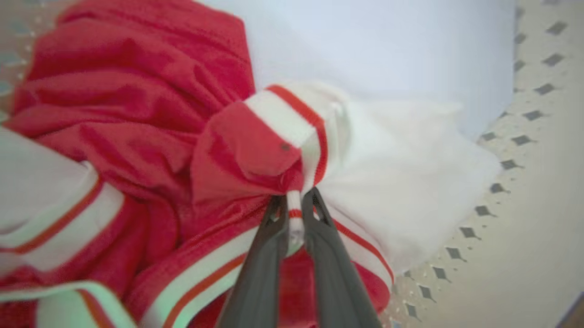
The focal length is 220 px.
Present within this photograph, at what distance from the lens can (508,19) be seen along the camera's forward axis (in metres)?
0.20

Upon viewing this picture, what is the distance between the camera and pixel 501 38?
0.679 feet
